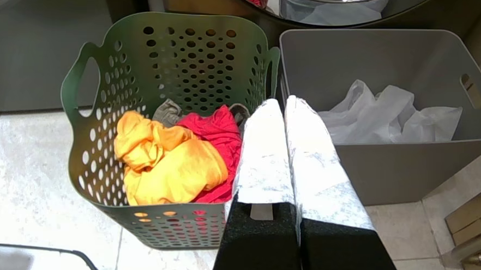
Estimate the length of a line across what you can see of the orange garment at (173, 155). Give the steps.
True size ≈ 17.5 cm
Edges: (117, 158), (218, 153)
Size in pixels = √((218 - 117)² + (158 - 153)²) = 101 px
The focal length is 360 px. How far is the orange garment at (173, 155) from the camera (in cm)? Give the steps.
Depth = focal length × true size / size in pixels = 360 × 17.5 / 101 = 62.4 cm
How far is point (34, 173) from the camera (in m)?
0.765
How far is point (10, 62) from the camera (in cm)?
71.3
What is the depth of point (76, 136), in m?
0.491
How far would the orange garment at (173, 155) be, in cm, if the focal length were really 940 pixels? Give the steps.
Depth = focal length × true size / size in pixels = 940 × 17.5 / 101 = 162.9 cm
